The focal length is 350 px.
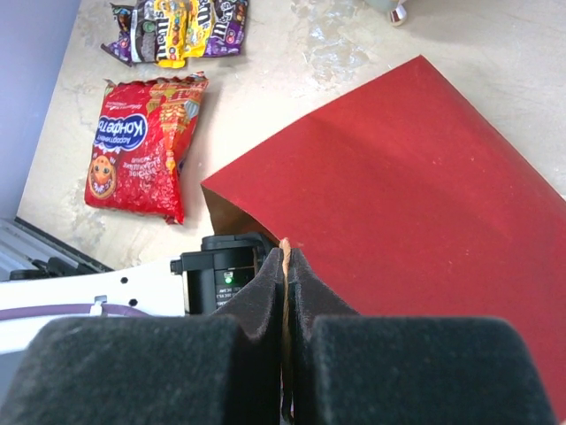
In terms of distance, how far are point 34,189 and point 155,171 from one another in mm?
374

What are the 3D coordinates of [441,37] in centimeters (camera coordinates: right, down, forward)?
(19.5, -22.9, 43.9)

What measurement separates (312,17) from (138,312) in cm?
46.6

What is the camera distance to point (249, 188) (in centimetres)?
22.6

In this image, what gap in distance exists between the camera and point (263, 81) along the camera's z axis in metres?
0.528

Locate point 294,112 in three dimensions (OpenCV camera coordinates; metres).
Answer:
(0.009, -0.153, 0.506)

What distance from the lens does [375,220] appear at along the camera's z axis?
0.236m

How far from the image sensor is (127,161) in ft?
1.752

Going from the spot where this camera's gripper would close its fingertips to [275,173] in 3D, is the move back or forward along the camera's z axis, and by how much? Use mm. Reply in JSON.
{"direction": "forward", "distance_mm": 90}

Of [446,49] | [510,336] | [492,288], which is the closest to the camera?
[510,336]

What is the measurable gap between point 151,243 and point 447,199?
0.479 meters

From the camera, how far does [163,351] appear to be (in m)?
0.033

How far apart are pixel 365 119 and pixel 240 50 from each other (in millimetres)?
335

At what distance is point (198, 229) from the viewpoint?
0.551 metres

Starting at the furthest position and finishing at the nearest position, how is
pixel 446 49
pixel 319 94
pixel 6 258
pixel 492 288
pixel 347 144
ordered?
pixel 6 258 → pixel 319 94 → pixel 446 49 → pixel 347 144 → pixel 492 288

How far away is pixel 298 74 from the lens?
1.666 feet

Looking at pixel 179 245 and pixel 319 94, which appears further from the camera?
pixel 179 245

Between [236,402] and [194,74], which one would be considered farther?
[194,74]

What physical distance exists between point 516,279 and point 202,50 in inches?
20.83

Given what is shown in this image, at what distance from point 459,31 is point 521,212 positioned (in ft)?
0.907

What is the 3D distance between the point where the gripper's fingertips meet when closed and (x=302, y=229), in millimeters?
65

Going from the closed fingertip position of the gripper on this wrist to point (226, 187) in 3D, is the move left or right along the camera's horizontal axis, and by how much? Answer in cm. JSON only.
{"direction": "left", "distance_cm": 3.9}

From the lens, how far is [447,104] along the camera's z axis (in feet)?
1.081

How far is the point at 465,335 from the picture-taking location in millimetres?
33

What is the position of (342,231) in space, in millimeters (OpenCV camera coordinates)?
(34, 9, 223)

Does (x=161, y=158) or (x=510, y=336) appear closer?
(x=510, y=336)

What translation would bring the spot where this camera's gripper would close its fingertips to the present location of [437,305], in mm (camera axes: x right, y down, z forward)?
(92, 38, 62)
